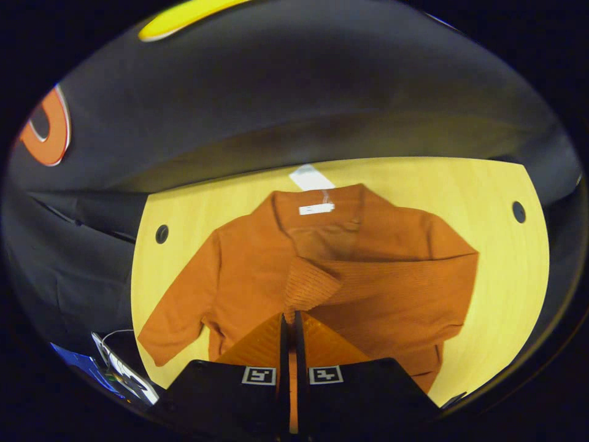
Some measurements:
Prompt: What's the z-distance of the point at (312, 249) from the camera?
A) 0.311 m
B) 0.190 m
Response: A)

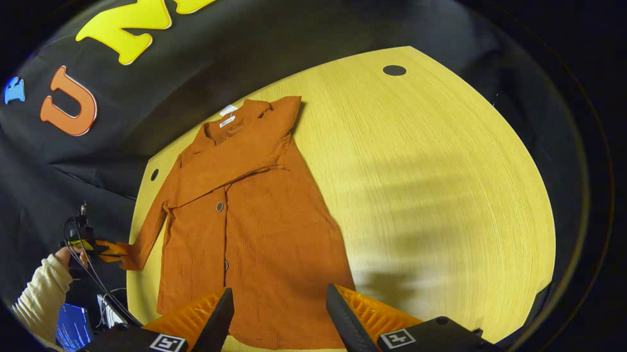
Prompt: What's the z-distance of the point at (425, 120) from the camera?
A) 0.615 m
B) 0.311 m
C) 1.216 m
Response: B)

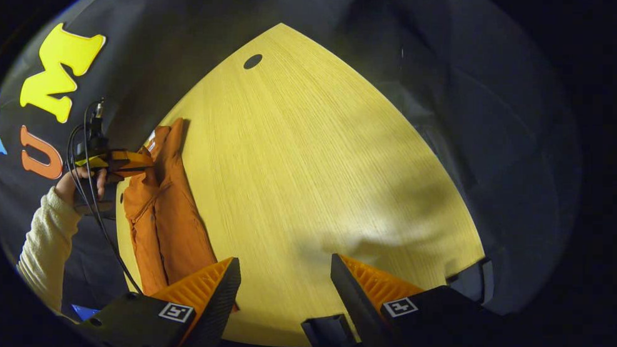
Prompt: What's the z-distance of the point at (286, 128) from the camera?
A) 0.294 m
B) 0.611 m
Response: A)

